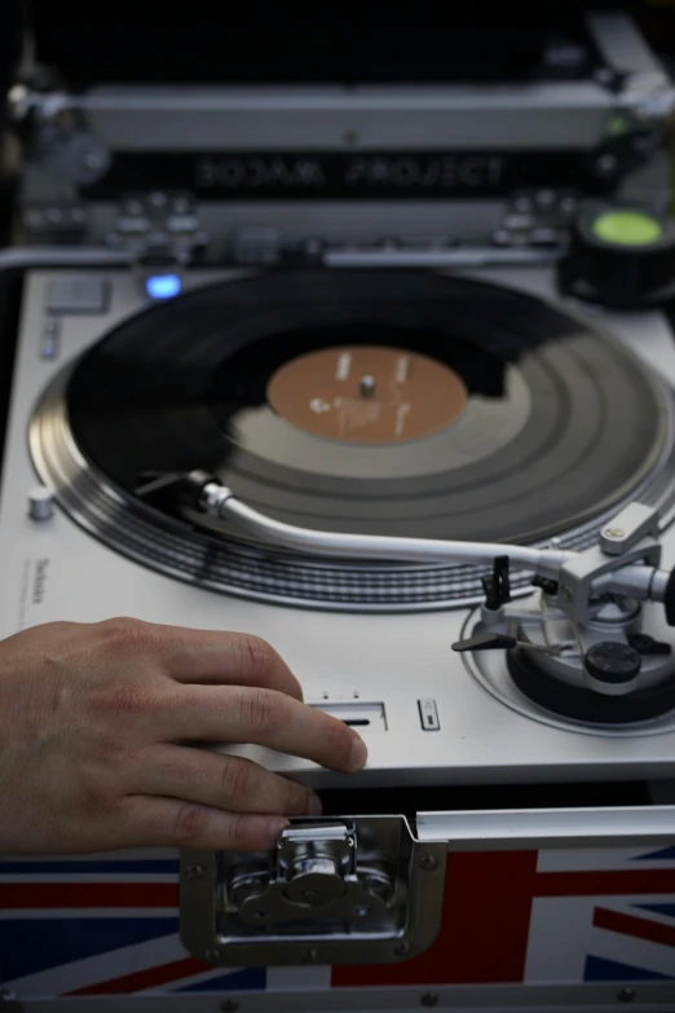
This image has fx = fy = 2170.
Query: How far away does the push button @ (78, 295) sit from the point where this was shot? Tell me briefly.
Result: The depth of the push button @ (78, 295) is 1.191 metres.
Query: Which is nearest the camera out of the case latch and the record label? Use a full sentence.
Result: From the camera's viewpoint, the closer of the case latch and the record label is the case latch.
Query: Looking at this photo, what's the depth of the spot at (415, 17)? Use a full sentence.
Result: The spot at (415, 17) has a depth from the camera of 1.269 metres.
Query: how far away is the spot at (42, 60) from the camera in this shot
Tell me briefly.
Result: The scene depth at the spot at (42, 60) is 1.257 metres.
Query: Now determine: the spot at (437, 330) or the spot at (362, 677), which is farther from the camera? Use a full sentence.
Result: For the spot at (437, 330) versus the spot at (362, 677), the deeper object is the spot at (437, 330).
Query: The case latch @ (316, 897) to the push button @ (78, 295), how far? Use a full sentence.
Result: Taking depth into account, the case latch @ (316, 897) and the push button @ (78, 295) are 0.423 metres apart.
Query: Measure how far the record label @ (366, 395) and the spot at (437, 330) are from each other. Use a full sentence.
Result: The direct distance between the record label @ (366, 395) and the spot at (437, 330) works out to 0.075 metres.
